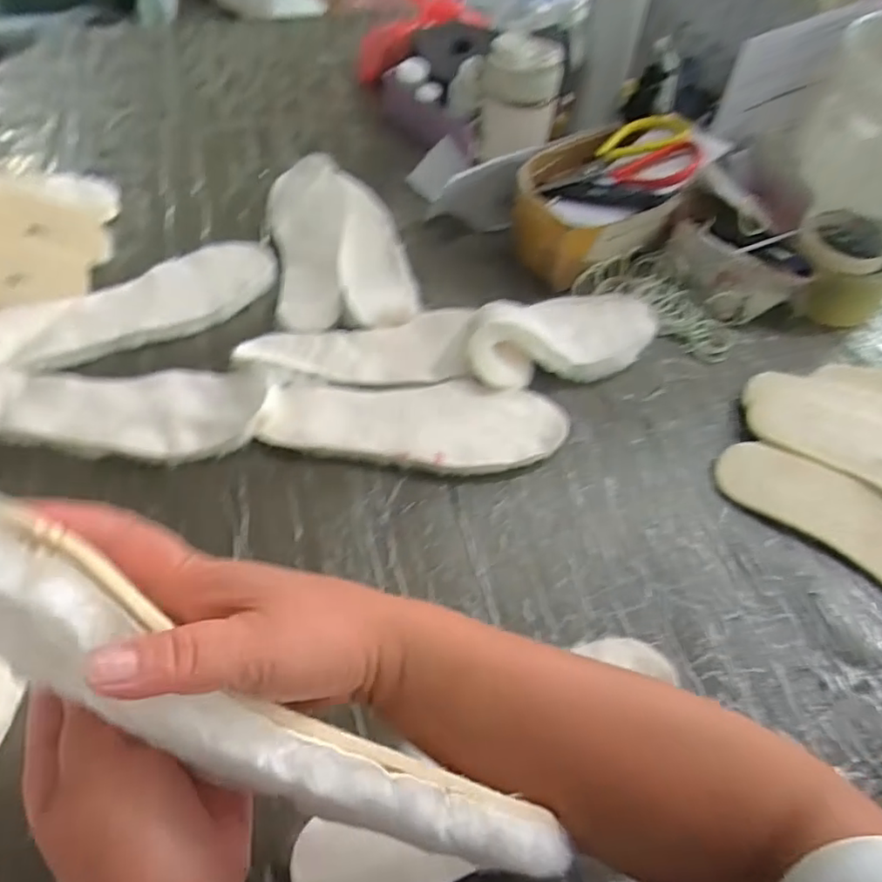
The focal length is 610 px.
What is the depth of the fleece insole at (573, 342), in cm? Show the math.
Edge pixels: (466, 348), (656, 335)
True size ≈ 18.8 cm
Size in pixels = √((656 - 466)² + (348 - 335)²) = 190 px
Distance from the camera = focal length · true size / size in pixels = 610 · 18.8 / 190 = 60.4 cm
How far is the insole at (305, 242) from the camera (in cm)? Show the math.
Edge pixels: (308, 154), (300, 332)
True size ≈ 19.8 cm
Size in pixels = √((308 - 300)² + (332 - 154)²) = 178 px
Distance from the camera = focal length · true size / size in pixels = 610 · 19.8 / 178 = 67.9 cm
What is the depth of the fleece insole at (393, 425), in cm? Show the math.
Edge pixels: (254, 423), (568, 431)
True size ≈ 28.6 cm
Size in pixels = √((568 - 254)² + (431 - 423)²) = 314 px
Distance from the camera = focal length · true size / size in pixels = 610 · 28.6 / 314 = 55.6 cm
